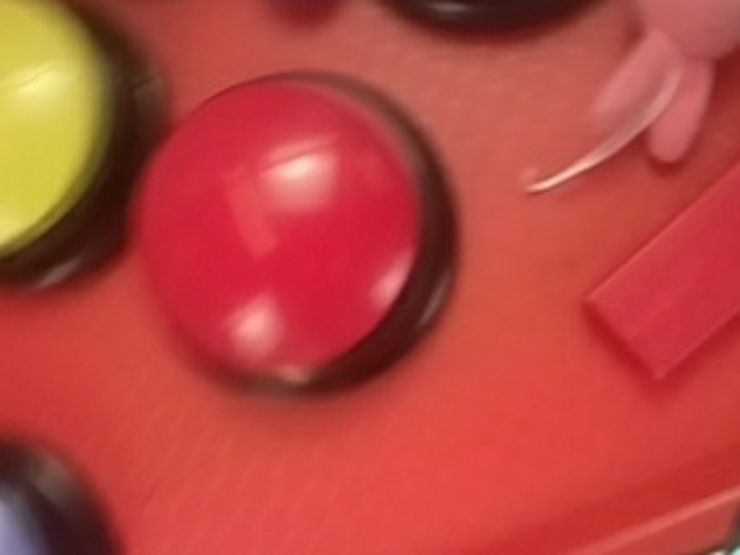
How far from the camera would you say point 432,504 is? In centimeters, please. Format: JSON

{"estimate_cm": 23.4}

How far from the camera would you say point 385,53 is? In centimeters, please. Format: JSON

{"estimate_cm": 24.6}

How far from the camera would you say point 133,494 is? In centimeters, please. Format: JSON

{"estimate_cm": 24.9}

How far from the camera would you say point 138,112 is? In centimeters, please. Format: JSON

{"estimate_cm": 24.4}

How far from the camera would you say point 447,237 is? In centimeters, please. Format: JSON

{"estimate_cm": 22.5}

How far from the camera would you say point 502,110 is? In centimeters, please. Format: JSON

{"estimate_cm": 23.9}

